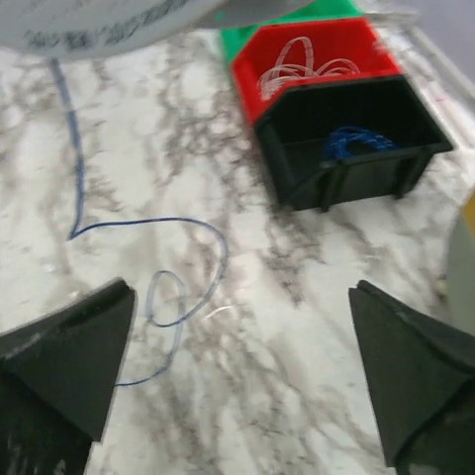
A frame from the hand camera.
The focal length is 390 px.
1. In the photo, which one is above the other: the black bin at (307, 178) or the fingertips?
the black bin at (307, 178)
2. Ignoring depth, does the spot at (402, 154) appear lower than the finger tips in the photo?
no
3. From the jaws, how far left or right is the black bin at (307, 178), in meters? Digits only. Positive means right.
0.056
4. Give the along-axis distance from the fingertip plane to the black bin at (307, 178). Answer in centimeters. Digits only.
20.4
